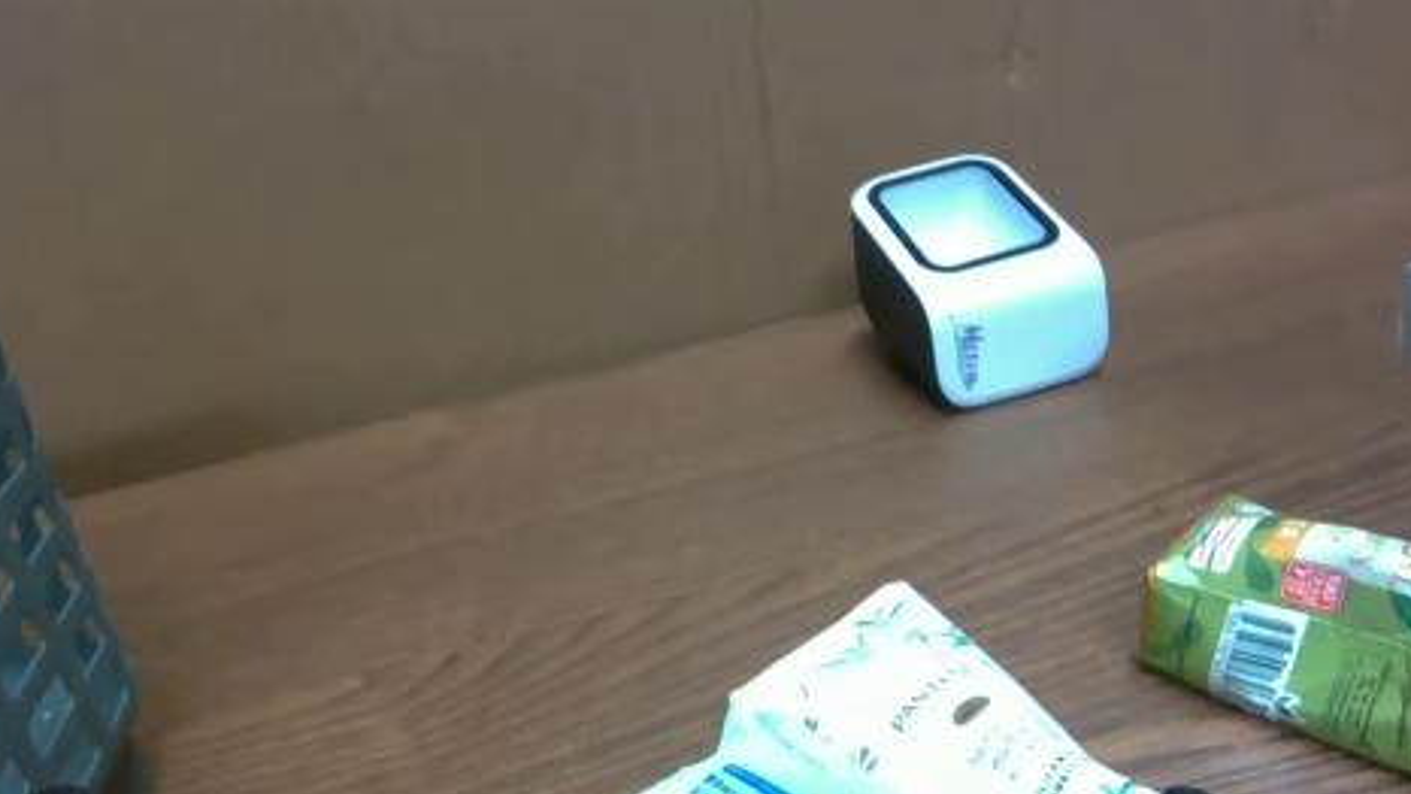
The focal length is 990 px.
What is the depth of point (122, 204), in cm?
57.2
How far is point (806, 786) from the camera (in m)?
0.269
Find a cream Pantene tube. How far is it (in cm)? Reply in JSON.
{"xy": [888, 698], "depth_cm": 29.0}
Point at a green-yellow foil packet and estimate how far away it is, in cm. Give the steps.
Location: (1367, 637)
Edges: (1344, 747), (1403, 540)
Apparent size = √((1403 - 1344)² + (747 - 540)²) = 215 px
Actual size ≈ 5.9 cm
Depth = focal length · actual size / apparent size = 990 · 5.9 / 215 = 27.2 cm
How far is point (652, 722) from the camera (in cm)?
34.6
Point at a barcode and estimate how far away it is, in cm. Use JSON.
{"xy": [1258, 647], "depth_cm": 28.2}
